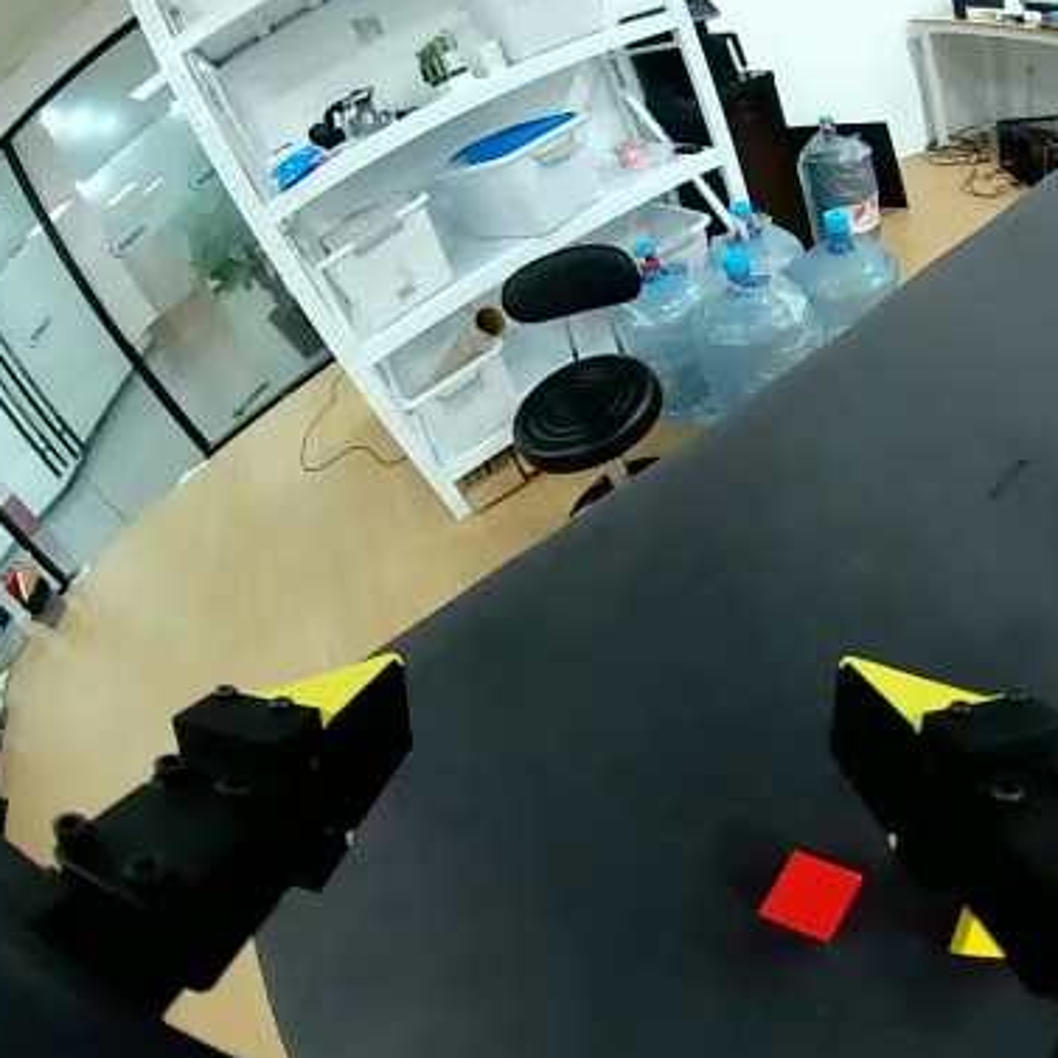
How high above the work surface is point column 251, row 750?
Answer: 22.3 centimetres
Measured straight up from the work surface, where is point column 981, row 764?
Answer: 19.1 centimetres
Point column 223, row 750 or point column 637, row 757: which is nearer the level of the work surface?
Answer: point column 637, row 757
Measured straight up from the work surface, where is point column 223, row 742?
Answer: 22.5 centimetres
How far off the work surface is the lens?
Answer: 27.4 centimetres
